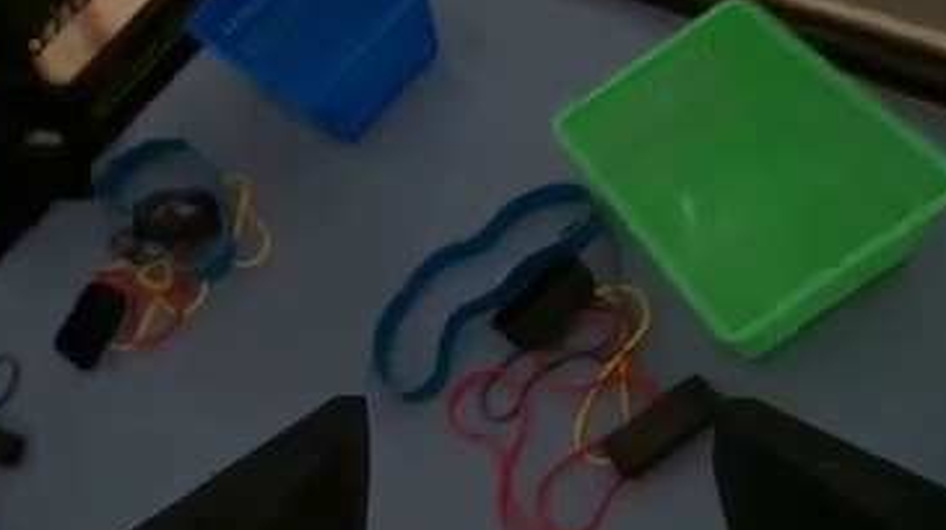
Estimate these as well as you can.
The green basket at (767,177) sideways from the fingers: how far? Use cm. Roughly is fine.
right 14 cm
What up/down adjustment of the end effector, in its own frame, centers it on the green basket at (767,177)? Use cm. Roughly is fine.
down 4 cm
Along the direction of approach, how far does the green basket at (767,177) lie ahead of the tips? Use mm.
~314 mm
